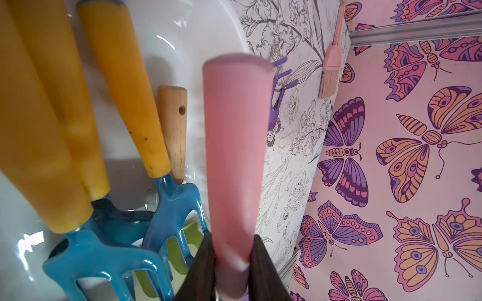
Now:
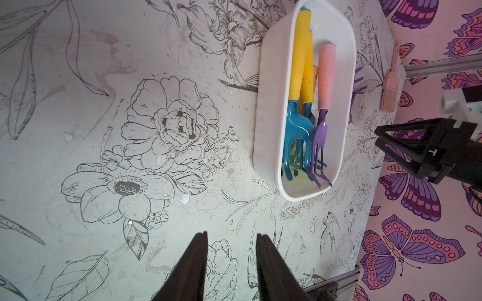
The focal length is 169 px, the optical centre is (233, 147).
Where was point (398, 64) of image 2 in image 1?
[343, 32]
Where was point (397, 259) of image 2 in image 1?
[328, 241]
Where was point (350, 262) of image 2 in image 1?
[287, 255]
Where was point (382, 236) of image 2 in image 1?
[317, 221]
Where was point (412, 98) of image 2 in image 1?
[354, 73]
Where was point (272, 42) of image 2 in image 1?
out of view
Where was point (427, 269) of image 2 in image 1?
[351, 250]
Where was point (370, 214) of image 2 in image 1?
[309, 200]
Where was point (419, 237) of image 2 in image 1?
[348, 222]
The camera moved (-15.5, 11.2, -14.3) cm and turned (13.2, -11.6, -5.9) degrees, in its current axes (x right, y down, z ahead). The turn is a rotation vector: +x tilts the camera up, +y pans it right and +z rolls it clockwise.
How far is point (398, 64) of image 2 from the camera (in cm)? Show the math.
Match in image 1: (343, 32)
Lens distortion: small, but non-square pixels can throw off triangulation
Estimated depth ≈ 55.0 cm
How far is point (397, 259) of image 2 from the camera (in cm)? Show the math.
Match in image 1: (328, 241)
Lens distortion: small, but non-square pixels can throw off triangulation
Estimated depth ≈ 56.4 cm
